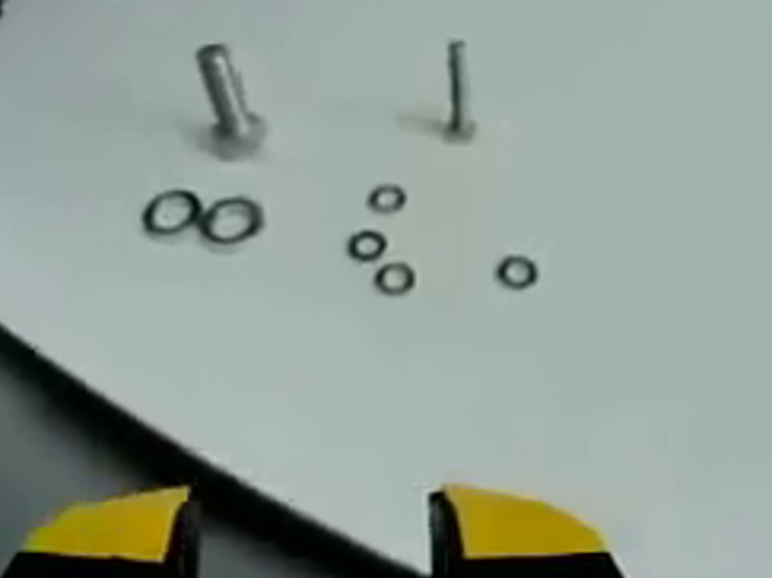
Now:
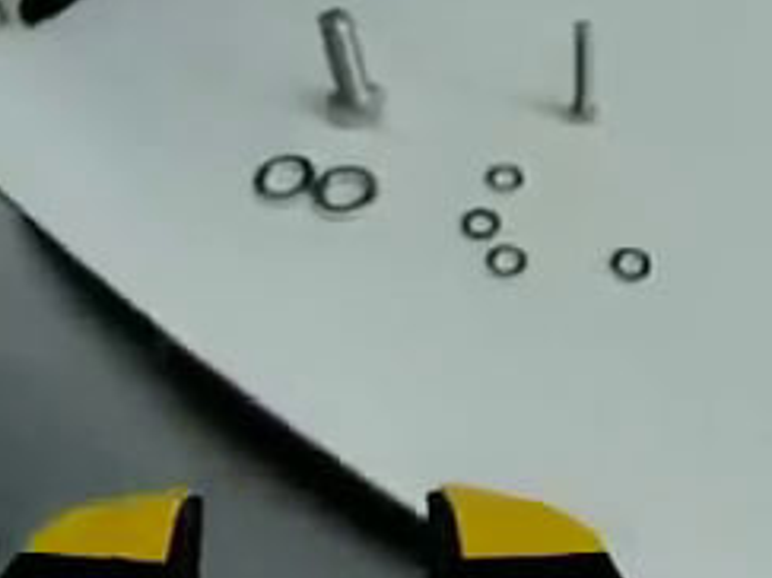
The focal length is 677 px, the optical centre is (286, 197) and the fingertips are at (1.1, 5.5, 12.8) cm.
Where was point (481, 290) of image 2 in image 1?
[370, 310]
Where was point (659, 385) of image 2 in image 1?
[557, 385]
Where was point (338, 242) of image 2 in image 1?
[226, 274]
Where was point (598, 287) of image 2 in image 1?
[488, 297]
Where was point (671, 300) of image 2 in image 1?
[563, 302]
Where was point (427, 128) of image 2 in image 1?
[309, 155]
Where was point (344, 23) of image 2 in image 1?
[222, 57]
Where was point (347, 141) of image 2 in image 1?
[232, 173]
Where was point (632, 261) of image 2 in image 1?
[518, 270]
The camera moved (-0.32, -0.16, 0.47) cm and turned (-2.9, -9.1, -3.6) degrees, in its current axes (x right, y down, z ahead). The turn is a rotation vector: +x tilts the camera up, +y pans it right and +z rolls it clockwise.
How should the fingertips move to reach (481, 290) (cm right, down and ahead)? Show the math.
Same point in image 1: (370, 310)
Lens distortion: small
Without the rotation = (370, 310) rotated by (2.9, 9.1, 3.6) degrees = (475, 287)
Shift in x = 475 - 481 = -6 px, too small to triangulate
Depth ~ 29.2 cm
Right of the camera ~ 8.7 cm
Down from the camera ~ 4.1 cm
From the fingertips = (right, down, depth) - fingertips = (8.7, 4.1, 29.2) - (1.1, 5.5, 12.8) = (7.6, -1.4, 16.4) cm
Between the fingers? no
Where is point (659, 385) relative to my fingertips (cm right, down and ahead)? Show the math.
Same point in image 1: (557, 385)
Lens distortion: too large to triangulate
Depth ~ 23.6 cm
Right of the camera ~ 15.0 cm
Down from the camera ~ 7.6 cm
From the fingertips = (right, down, depth) - fingertips = (15.0, 7.6, 23.6) - (1.1, 5.5, 12.8) = (13.9, 2.1, 10.8) cm
Between the fingers? no
